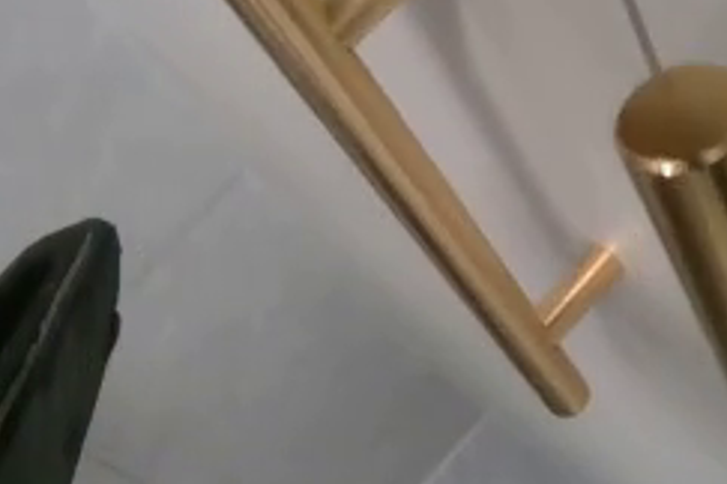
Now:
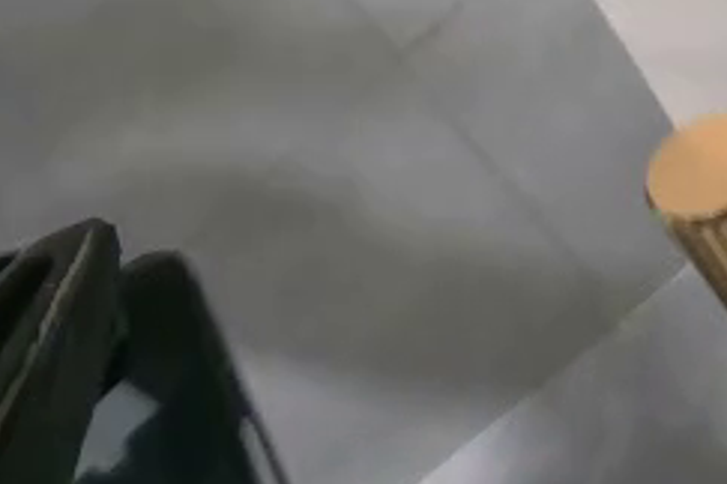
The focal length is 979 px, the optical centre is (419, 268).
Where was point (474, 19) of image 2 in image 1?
hidden
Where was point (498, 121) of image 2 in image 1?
[141, 446]
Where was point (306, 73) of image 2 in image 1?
out of view
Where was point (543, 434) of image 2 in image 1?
out of view
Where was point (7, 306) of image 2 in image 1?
on the gripper
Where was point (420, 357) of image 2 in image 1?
out of view
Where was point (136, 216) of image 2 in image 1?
out of view
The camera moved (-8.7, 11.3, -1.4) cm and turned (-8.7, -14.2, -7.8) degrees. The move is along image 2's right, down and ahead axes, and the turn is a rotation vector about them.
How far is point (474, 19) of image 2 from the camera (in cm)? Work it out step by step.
Same point in image 1: hidden, so can't triangulate
Depth by eye ≈ 67.3 cm
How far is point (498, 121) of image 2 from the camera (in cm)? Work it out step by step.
Same point in image 1: (141, 446)
Lens distortion: small
Corrected for the turn = (141, 446) rotated by (8.7, 14.2, 7.8) degrees = (382, 270)
Disparity in y = 270 − 121 = 149 px
Pixels from centre = 270 − 268 = 2 px
Depth = (focal length × move down − pixels from centre × move ahead) / disparity = (979 × 11.3 − 2 × (-1.4)) / 149 = (11062.7 − (-2.8)) / 149 = 11065.5 / 149 = 74.3 cm
